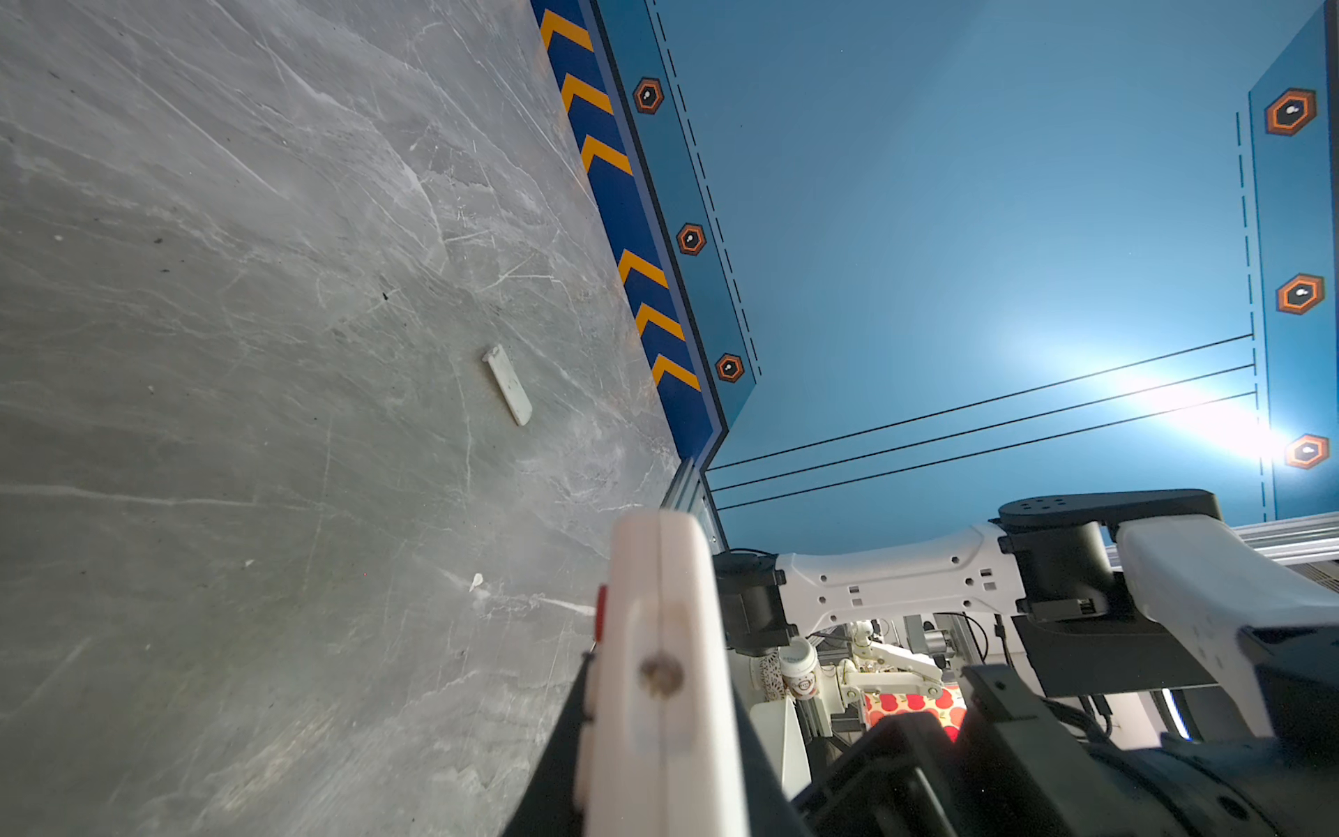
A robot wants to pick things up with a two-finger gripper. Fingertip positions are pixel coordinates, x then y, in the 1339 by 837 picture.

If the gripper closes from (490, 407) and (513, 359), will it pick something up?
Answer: Yes

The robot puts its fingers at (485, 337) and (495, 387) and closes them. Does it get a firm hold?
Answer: No

